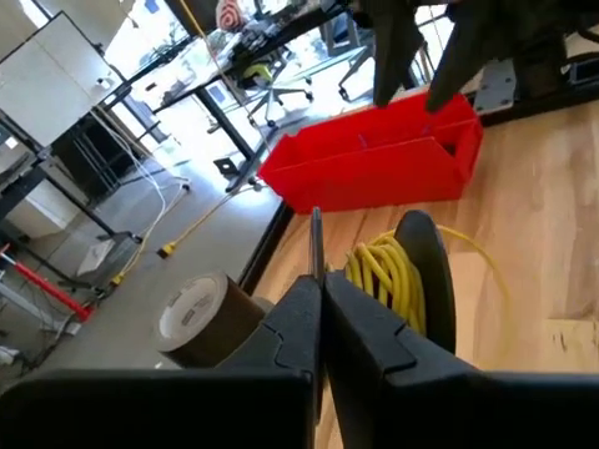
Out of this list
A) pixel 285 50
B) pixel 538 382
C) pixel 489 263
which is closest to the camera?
pixel 538 382

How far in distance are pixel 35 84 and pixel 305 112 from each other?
2.47m

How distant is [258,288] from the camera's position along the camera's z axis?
23.70 inches

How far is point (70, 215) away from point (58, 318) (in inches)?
60.27

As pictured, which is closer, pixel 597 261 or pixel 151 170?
pixel 597 261

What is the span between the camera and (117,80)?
3.93 meters

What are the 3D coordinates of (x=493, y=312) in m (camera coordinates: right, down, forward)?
(0.180, 0.082, 0.383)

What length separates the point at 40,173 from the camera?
296.0cm

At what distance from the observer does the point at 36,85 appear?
3.53m

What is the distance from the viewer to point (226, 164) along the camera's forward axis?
3.38 meters

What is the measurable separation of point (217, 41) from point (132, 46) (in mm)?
1370

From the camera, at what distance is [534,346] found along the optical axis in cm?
34.4

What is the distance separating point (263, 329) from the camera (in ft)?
0.23

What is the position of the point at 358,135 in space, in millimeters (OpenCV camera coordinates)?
(87, -132, 604)

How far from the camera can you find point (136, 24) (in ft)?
11.61

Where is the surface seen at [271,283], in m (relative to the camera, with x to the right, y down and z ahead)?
(-0.042, 0.088, 0.595)

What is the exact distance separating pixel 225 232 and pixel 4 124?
6.207ft

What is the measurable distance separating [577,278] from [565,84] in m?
0.29

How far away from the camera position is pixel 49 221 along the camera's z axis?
411.6 centimetres

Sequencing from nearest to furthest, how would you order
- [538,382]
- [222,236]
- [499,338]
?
[538,382] → [499,338] → [222,236]

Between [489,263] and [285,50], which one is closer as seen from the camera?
[489,263]

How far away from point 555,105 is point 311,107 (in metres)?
2.98

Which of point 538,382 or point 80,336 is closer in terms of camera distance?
point 538,382
